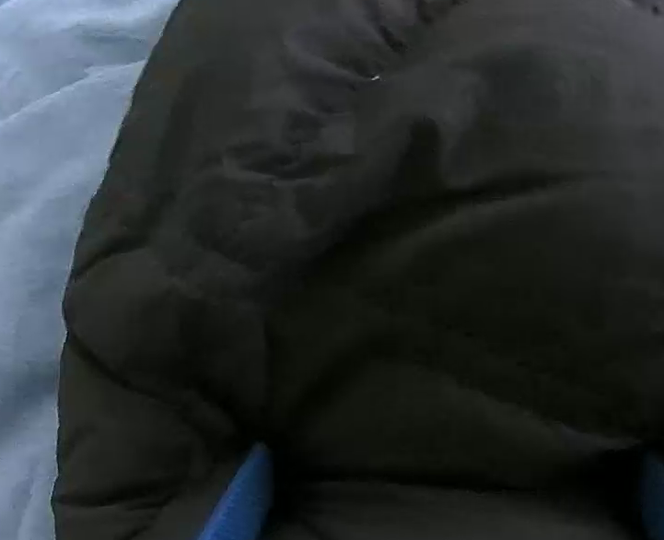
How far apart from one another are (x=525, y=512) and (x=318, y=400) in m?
0.042

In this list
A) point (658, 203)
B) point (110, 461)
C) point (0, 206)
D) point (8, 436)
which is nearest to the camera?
point (658, 203)

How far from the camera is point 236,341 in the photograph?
0.100 meters

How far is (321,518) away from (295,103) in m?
0.077

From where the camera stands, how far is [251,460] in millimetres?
101

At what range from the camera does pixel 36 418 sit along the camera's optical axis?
0.146 metres

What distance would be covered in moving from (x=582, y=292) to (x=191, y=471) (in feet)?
0.257

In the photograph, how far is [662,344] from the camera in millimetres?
79

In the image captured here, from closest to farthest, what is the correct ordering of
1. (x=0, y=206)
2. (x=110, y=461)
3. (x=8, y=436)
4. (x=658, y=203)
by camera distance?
1. (x=658, y=203)
2. (x=110, y=461)
3. (x=8, y=436)
4. (x=0, y=206)

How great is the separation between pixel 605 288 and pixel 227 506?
0.237 feet

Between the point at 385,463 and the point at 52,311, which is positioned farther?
the point at 52,311

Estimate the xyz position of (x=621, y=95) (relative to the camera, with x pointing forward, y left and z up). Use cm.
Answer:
(8.6, -4.9, 3.1)

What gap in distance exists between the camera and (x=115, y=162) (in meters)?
0.120

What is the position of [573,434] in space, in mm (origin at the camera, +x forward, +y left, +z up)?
(86, -40, -28)

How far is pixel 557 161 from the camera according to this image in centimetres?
8.5

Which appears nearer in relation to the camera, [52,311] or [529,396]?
[529,396]

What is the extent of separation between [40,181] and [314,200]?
5.40 inches

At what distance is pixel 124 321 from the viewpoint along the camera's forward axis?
10.3 cm

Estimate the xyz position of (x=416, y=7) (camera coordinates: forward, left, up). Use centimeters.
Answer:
(11.2, -1.6, 5.7)

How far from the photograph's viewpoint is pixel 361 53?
0.108 m

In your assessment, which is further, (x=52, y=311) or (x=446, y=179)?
(x=52, y=311)

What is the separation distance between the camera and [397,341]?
0.093m

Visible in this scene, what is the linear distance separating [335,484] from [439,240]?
0.165 ft
